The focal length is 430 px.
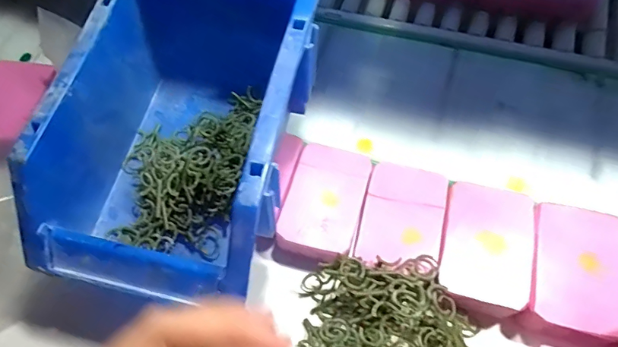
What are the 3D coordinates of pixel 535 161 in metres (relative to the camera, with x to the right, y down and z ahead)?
(0.142, -0.006, 0.302)

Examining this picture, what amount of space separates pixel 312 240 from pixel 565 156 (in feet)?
0.570

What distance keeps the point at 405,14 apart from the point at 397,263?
0.226m

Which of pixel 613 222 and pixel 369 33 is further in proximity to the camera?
pixel 369 33

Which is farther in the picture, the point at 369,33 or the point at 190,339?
the point at 369,33

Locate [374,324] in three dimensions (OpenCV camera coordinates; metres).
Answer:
(0.034, 0.083, 0.236)

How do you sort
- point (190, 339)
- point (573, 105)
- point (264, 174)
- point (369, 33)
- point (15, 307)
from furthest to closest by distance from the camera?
point (369, 33)
point (573, 105)
point (15, 307)
point (264, 174)
point (190, 339)

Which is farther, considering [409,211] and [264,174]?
[409,211]

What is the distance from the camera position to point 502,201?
0.271 m

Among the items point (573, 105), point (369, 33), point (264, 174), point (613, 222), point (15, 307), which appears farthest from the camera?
point (369, 33)

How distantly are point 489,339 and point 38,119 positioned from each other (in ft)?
0.868

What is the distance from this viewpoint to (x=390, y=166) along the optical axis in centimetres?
28.2

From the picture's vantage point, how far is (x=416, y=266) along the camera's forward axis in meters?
0.246

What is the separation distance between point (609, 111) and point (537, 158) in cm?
6.1

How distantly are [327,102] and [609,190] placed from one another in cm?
18.1

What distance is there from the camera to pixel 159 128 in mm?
283

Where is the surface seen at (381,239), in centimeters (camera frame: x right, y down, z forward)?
(4.0, 3.9, 25.6)

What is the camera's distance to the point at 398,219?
0.264m

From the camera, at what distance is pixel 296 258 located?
26.7 cm

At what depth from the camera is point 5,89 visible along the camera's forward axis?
31.8cm

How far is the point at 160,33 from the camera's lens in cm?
28.6

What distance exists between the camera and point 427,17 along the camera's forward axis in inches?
14.84

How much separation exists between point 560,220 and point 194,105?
234 millimetres
